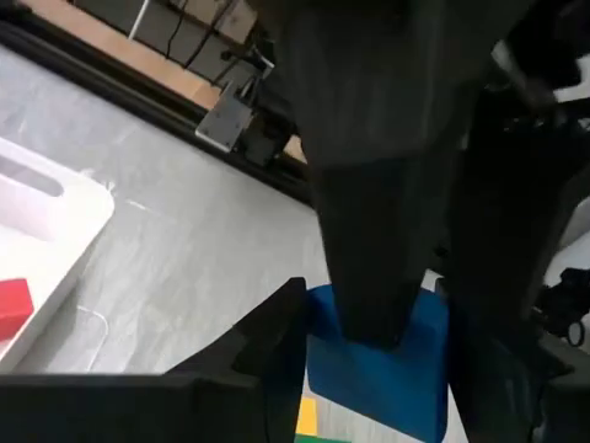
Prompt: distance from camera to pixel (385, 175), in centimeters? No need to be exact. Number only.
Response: 7

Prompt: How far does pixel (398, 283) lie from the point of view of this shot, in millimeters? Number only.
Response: 73

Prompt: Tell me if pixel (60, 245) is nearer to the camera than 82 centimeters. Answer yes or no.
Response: yes

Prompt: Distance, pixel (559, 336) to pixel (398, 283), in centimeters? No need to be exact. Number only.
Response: 78

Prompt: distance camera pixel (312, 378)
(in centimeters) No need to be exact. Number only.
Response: 10

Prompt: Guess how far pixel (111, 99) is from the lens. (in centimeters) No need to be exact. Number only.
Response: 50

